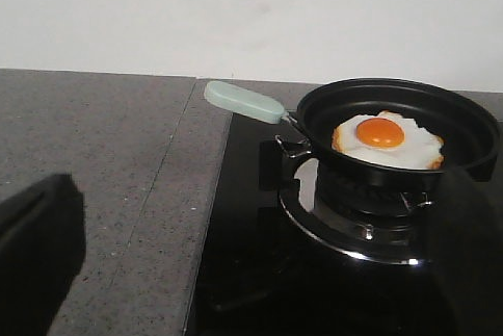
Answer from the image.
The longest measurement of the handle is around 6.7 centimetres.
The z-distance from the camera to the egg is 41.4 centimetres.
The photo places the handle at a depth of 39.1 centimetres.
